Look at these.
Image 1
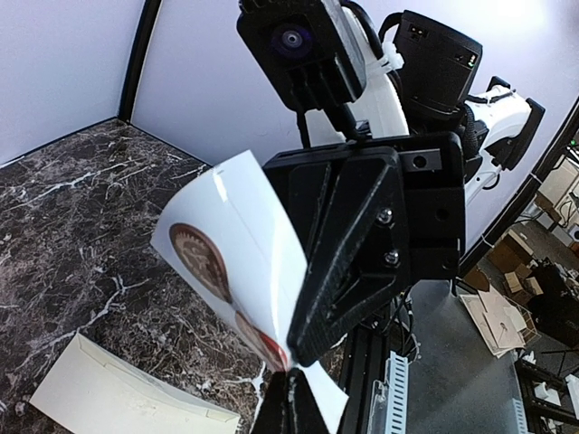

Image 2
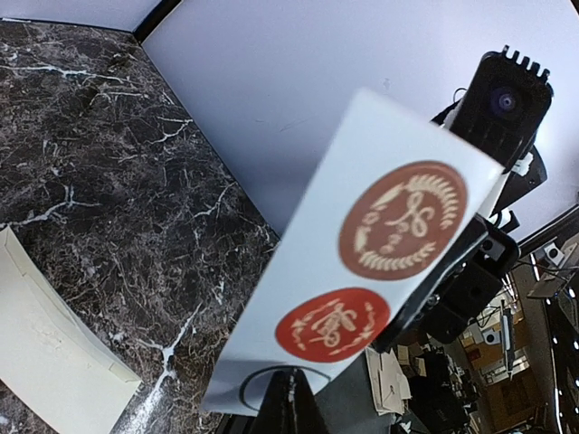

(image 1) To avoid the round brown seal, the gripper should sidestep right.
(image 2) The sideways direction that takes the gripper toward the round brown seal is right.
